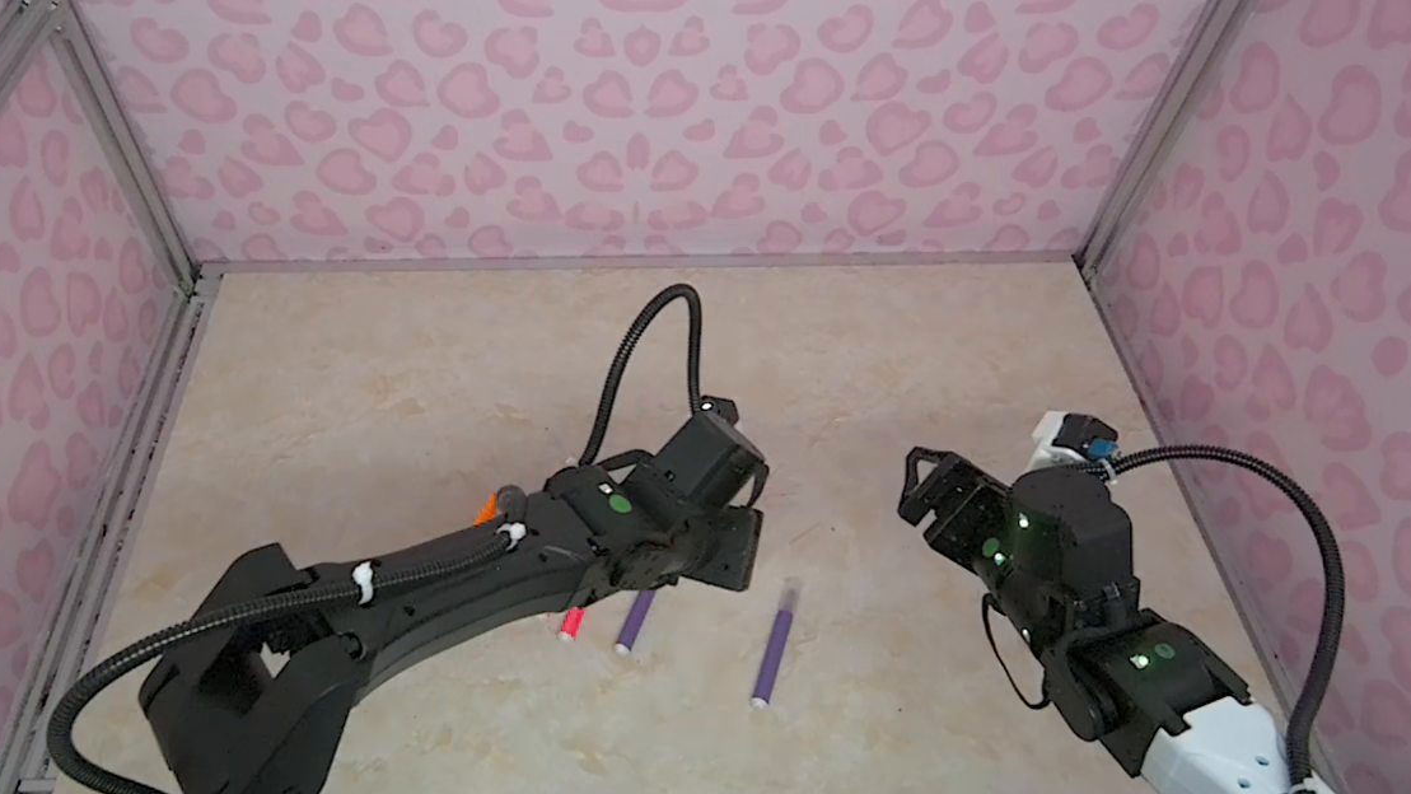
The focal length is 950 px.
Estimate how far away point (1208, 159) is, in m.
1.048
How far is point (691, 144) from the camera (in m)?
1.129
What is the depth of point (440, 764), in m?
0.847
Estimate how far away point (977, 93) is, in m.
1.081
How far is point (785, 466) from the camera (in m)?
1.036
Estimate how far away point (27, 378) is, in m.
0.954
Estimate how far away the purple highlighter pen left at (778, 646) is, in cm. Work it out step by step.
Endpoints: (757, 709), (798, 582)
Actual size ~ 13.1 cm
Size in the image = sqrt((798 - 757)**2 + (709 - 582)**2) = 133 px
Distance from the camera = focal length * actual size / size in the image = 950 * 13.1 / 133 = 93.6 cm
